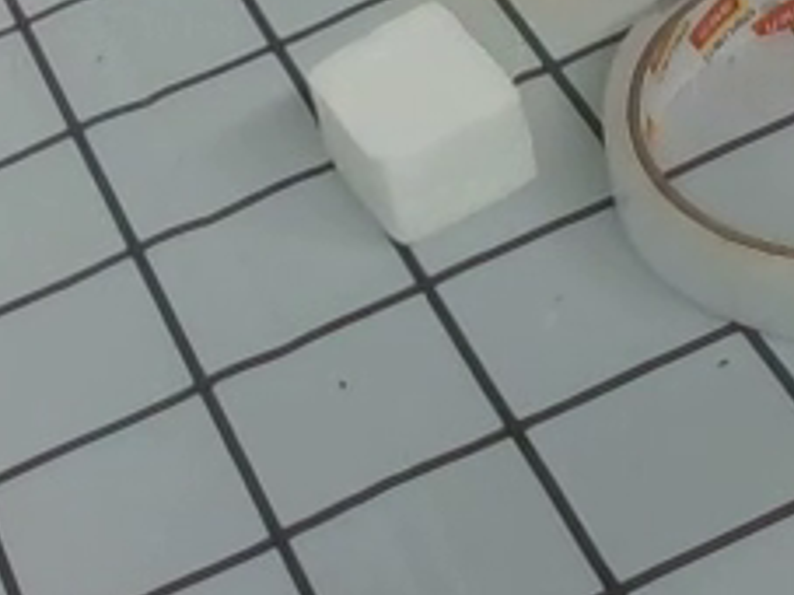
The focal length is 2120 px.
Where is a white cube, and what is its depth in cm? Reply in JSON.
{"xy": [421, 113], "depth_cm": 41.4}
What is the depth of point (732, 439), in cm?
38.6
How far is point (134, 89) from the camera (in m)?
0.471
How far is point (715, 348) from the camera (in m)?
0.400
